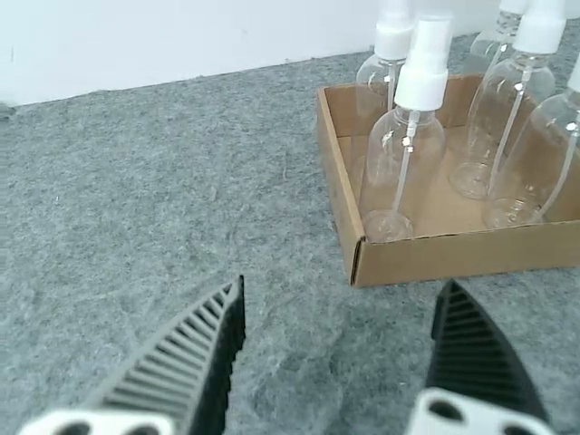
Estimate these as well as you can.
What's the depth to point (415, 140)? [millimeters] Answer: Somewhere near 218 millimeters.
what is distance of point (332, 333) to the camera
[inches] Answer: Approximately 9 inches.
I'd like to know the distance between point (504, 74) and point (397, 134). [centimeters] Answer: It comes to 11 centimeters.
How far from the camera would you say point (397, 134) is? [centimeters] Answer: The camera is 22 centimeters from point (397, 134).
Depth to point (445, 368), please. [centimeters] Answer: Around 9 centimeters.
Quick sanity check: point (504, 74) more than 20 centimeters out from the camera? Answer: yes
